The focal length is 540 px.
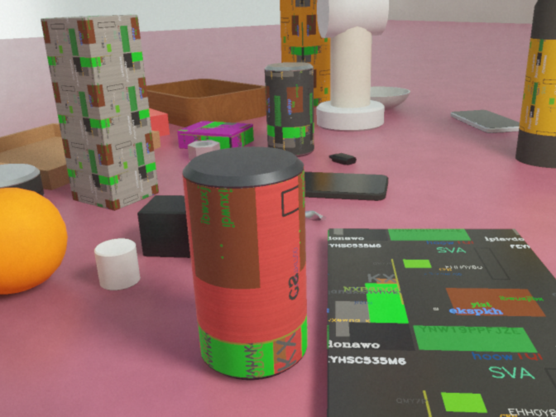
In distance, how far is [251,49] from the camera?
252.8 centimetres

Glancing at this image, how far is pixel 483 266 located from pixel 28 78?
1718 millimetres

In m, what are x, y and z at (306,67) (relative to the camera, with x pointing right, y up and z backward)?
(0.037, 0.185, -0.710)

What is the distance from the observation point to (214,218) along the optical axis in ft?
0.89

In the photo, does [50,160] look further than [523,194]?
Yes

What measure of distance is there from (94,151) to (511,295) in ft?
1.36

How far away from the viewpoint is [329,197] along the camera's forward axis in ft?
1.92

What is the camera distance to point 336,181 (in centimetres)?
61.5

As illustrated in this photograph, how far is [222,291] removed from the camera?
0.941 feet

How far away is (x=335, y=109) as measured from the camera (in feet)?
2.88

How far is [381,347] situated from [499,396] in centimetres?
6.7

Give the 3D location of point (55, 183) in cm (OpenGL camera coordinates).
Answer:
(-26.9, 3.0, -65.1)

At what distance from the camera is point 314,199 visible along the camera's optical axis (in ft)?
1.92

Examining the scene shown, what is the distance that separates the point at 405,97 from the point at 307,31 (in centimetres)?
22.6

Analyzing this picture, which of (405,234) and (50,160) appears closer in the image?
(405,234)

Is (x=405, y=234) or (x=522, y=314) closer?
(x=522, y=314)

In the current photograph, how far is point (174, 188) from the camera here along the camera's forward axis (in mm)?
639
